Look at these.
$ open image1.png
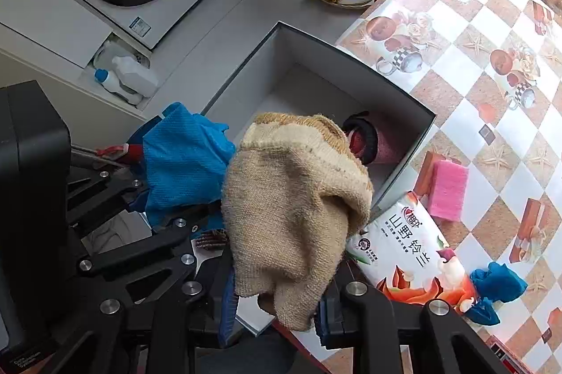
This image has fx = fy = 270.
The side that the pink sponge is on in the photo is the right.
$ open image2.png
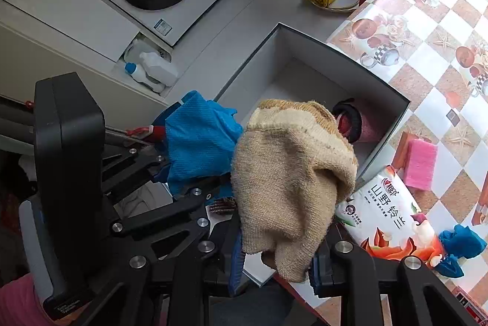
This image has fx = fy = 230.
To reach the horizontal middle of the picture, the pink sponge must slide left.
